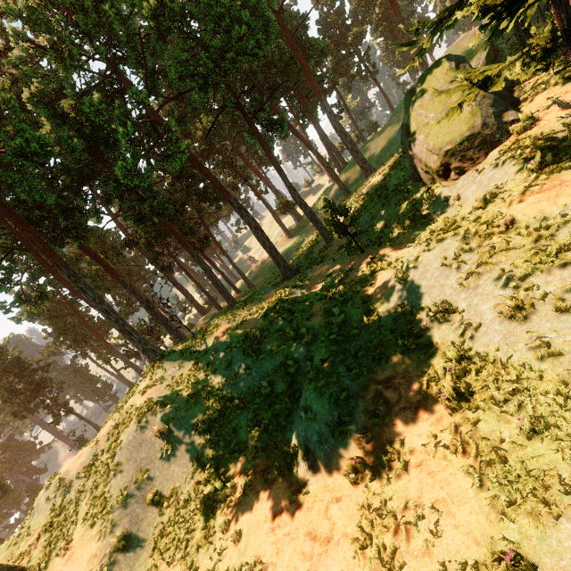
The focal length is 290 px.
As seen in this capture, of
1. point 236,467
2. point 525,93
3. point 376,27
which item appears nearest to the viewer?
point 236,467

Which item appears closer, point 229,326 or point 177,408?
point 177,408

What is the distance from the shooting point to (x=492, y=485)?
4.76m

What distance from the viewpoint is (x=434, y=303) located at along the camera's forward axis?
7723 mm

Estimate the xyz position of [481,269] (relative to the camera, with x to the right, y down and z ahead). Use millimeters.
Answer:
(4882, -389, 7117)

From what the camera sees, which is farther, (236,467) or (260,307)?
(260,307)

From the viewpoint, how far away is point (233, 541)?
26.5ft

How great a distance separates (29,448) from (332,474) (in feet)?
278

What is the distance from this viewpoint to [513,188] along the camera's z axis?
776 cm

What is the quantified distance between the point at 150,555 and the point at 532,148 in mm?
18115

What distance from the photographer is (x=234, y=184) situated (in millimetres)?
39344

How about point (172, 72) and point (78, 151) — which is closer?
point (78, 151)

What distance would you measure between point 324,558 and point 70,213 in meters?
29.2

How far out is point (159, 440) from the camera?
42.9 feet

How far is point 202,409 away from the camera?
1334cm

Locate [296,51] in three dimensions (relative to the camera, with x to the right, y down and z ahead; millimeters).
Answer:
(1277, -26814, 32688)

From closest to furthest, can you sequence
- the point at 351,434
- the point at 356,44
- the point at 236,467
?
the point at 351,434
the point at 236,467
the point at 356,44

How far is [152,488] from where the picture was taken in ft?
39.1

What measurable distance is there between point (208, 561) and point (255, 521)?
2.04 meters

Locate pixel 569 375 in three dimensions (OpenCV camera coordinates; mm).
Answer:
(4875, 1538, 4898)

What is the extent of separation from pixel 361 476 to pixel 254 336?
8039mm

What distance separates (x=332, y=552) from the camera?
588 centimetres

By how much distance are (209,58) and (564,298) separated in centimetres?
1949
